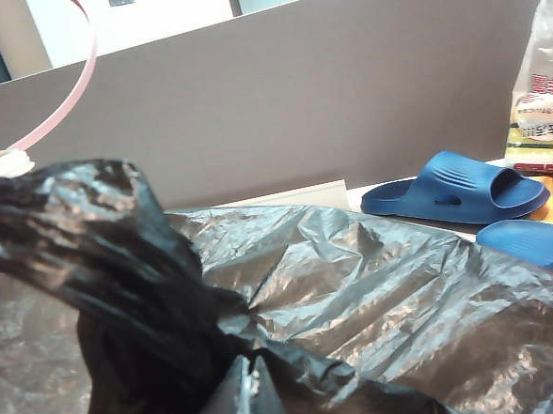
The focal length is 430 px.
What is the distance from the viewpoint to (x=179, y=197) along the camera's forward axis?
80.8 cm

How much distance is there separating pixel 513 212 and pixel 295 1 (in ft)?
1.426

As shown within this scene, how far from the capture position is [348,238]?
0.663 feet

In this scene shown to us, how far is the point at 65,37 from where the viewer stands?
76.82 inches

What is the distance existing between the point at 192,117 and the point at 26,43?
69.88 inches

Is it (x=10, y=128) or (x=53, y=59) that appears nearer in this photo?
(x=10, y=128)

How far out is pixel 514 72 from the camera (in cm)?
66.1

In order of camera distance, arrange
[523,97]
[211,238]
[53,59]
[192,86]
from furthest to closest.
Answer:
[53,59] → [192,86] → [523,97] → [211,238]

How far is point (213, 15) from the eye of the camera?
232.4 centimetres

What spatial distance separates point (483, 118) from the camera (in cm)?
69.5

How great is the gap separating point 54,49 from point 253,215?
6.819 ft

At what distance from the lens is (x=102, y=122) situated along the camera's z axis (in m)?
0.763

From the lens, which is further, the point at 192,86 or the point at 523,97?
the point at 192,86

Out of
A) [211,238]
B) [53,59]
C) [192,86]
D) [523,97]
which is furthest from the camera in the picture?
[53,59]

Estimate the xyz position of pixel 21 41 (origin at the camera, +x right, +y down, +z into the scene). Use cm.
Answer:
(-123.6, -80.2, 209.6)

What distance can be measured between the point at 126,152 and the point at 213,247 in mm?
610

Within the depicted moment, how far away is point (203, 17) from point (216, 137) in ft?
5.925

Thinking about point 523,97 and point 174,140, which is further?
point 174,140

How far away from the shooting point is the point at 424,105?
69.6 cm

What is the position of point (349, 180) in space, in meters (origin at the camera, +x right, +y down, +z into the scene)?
(0.131, -0.047, 0.762)

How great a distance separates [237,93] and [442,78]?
33.3cm

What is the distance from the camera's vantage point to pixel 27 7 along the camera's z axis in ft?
6.142

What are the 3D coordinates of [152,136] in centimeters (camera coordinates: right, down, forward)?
(-21.9, -12.5, 76.5)
